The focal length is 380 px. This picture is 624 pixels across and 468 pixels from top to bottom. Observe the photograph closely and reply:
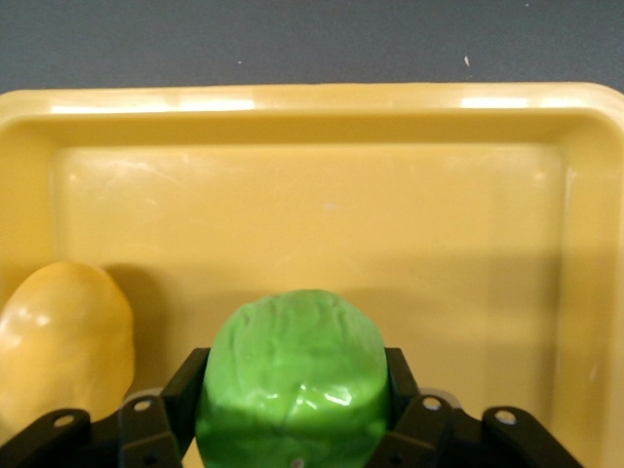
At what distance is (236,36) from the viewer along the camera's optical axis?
0.20m

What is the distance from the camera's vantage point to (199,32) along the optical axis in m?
0.20

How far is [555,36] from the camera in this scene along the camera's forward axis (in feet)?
0.64

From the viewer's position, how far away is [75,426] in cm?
10.2

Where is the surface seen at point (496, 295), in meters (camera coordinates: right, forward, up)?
(0.101, 0.208, -0.034)

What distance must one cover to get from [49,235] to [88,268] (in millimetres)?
49

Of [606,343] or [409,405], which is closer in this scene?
[409,405]

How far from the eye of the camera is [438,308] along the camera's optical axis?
0.690 ft

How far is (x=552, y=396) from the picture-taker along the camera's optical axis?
212 millimetres

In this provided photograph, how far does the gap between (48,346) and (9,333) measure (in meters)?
0.02

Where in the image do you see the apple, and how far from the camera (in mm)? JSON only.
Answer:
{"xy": [292, 376], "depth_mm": 115}

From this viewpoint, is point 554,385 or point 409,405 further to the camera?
point 554,385

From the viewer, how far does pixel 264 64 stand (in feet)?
0.67

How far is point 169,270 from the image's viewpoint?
0.21 m

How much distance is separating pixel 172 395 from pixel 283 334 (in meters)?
0.04

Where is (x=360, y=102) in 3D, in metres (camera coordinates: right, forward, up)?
(0.021, 0.176, 0.062)

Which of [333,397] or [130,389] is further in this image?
[130,389]

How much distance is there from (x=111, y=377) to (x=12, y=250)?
8.8 centimetres
